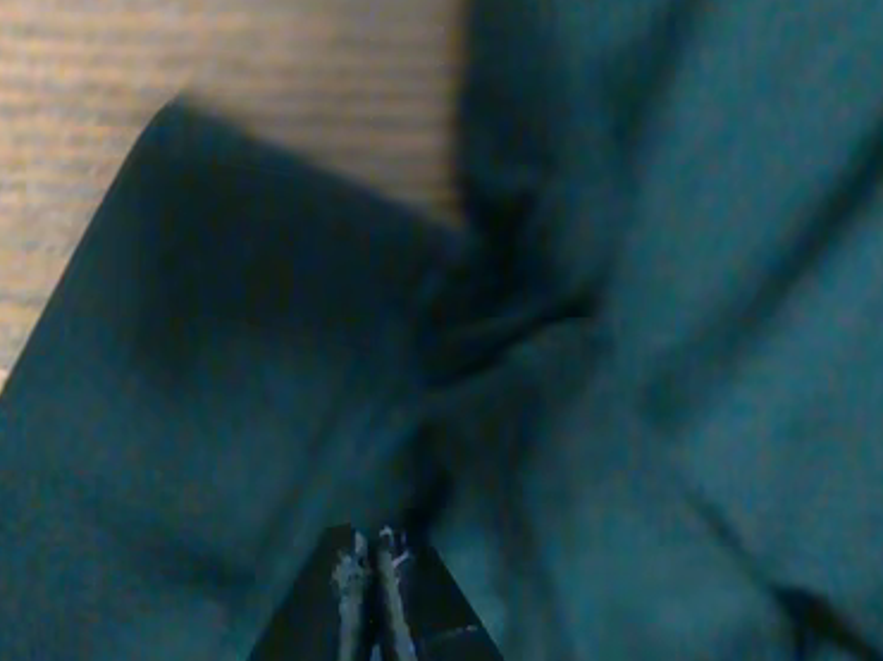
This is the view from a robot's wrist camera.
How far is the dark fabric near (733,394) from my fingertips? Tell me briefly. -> Estimated at 109 millimetres.
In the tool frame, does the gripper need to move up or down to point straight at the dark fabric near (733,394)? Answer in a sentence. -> It's down.
